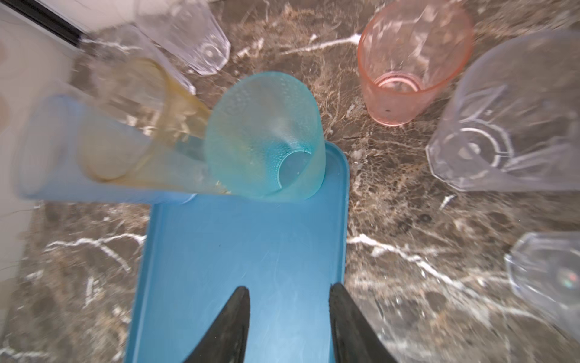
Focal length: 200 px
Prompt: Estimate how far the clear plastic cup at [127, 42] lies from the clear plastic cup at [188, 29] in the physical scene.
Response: 26 cm

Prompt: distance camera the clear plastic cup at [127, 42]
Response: 40 cm

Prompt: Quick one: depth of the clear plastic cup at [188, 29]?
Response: 24 cm

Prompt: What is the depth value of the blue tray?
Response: 22 cm

